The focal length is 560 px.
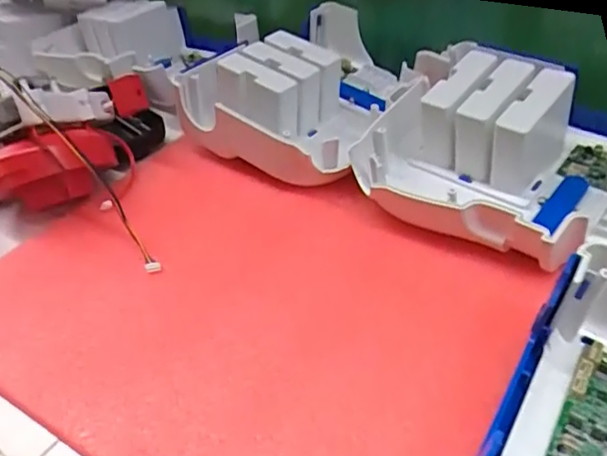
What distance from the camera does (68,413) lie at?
0.258 meters

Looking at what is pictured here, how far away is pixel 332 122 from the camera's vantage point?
0.430 meters

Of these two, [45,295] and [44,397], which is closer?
[44,397]

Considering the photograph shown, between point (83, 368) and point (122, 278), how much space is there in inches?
2.33

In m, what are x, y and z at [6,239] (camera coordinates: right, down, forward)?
(-0.202, 0.008, 0.382)

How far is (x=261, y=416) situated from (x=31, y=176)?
0.219 meters

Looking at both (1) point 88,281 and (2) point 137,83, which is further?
(2) point 137,83

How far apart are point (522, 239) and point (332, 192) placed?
0.404 ft

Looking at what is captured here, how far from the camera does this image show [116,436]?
0.244 metres

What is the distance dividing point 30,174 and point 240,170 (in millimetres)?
136

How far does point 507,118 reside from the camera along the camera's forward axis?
0.304m

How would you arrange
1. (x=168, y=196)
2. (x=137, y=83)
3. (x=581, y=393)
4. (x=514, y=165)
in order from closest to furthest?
(x=581, y=393)
(x=514, y=165)
(x=168, y=196)
(x=137, y=83)

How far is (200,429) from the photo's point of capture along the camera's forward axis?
245 mm

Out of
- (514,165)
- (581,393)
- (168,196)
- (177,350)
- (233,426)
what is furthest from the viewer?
(168,196)

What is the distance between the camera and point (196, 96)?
0.433m

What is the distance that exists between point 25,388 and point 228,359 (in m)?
0.099

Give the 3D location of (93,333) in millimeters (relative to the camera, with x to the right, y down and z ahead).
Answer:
(-112, 57, 300)

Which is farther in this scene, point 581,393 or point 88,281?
point 88,281

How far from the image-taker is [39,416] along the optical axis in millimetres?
264

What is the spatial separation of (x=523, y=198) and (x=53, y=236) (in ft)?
0.979

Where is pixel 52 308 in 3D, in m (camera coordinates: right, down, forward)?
(-0.142, 0.045, 0.317)

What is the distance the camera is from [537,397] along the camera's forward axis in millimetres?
225

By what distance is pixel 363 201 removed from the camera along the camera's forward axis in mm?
341
